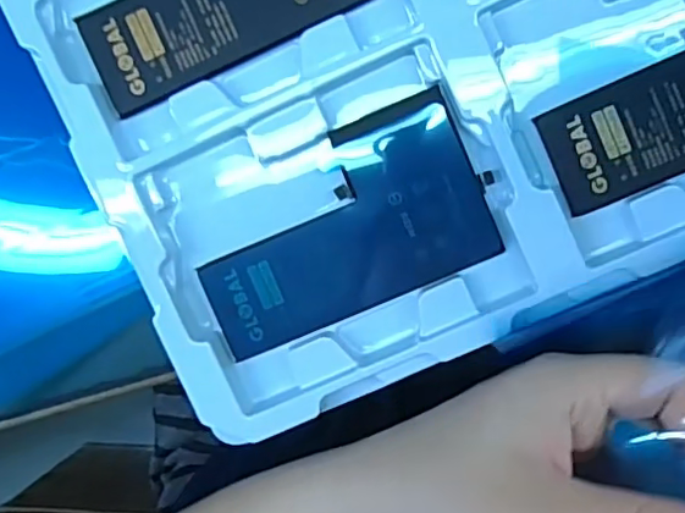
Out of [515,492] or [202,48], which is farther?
[202,48]

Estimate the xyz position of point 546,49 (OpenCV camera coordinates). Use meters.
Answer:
(0.074, -0.075, 0.246)

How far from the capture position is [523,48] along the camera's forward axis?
0.809ft

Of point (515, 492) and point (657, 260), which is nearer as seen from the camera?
point (515, 492)

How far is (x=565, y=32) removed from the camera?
24.5 cm

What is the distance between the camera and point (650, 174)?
241 mm

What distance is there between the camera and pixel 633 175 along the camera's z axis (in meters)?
0.241

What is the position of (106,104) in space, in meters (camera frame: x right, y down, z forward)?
(-0.086, -0.056, 0.254)

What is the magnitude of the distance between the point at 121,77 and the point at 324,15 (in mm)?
77

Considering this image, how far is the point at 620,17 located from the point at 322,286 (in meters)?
0.143

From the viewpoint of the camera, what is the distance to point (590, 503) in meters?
0.202

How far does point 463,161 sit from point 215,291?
4.06 inches

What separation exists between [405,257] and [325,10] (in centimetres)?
9.3

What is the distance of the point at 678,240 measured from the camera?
239mm

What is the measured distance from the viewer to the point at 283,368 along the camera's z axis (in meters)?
0.266

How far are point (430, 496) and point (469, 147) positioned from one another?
119mm

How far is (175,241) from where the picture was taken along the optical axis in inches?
10.26

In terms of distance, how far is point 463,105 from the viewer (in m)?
0.241

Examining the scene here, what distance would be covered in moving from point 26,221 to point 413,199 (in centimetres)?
14.9

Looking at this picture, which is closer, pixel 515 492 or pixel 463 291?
pixel 515 492

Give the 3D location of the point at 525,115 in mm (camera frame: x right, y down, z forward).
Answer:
(66, -51, 247)
